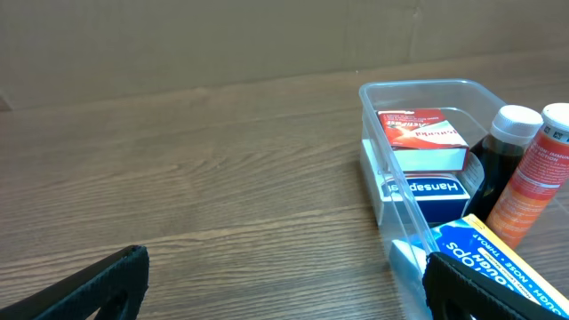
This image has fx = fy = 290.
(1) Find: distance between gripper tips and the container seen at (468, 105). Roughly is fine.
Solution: 32 cm
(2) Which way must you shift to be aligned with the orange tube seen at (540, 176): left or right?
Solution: right
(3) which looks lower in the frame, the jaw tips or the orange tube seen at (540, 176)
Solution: the jaw tips
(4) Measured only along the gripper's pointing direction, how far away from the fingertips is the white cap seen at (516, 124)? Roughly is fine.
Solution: 14 cm
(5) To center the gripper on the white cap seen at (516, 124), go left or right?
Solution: right
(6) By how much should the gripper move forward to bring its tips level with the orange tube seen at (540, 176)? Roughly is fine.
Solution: 11 cm
